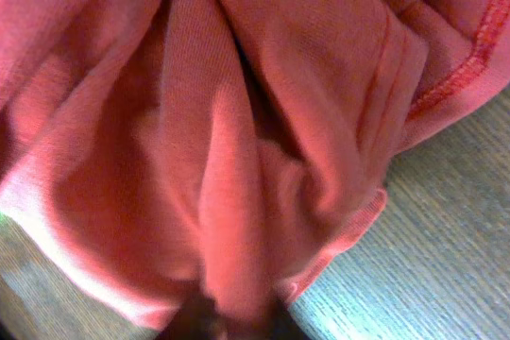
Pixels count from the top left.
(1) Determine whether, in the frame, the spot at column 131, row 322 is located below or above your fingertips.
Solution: below
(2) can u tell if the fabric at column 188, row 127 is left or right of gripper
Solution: left
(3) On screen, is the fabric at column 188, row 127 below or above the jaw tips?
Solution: above
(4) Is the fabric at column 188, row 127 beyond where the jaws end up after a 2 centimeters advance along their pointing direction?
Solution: no
